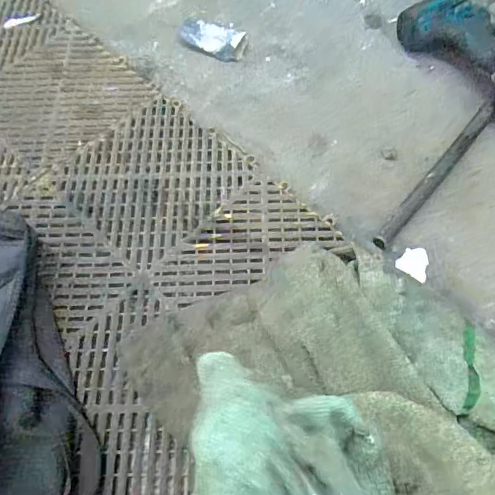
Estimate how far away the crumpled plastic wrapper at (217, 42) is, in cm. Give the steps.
Opposite edges: (179, 29), (244, 50)
Physical size ≈ 10.2 cm
Size in pixels = √((244 − 179)² + (50 − 29)²) = 68 px
Focal length ≈ 490 px
Depth = focal length × physical size ÷ size in pixels = 490 × 10.2 ÷ 68 = 73.5 cm
